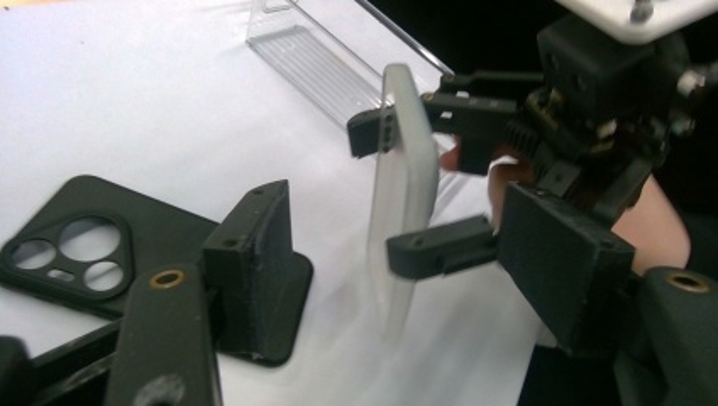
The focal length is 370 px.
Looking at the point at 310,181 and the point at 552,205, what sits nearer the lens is the point at 552,205.
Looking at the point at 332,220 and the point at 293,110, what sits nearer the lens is the point at 332,220.
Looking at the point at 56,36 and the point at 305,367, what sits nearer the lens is the point at 305,367.
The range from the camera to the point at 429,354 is 26 cm.
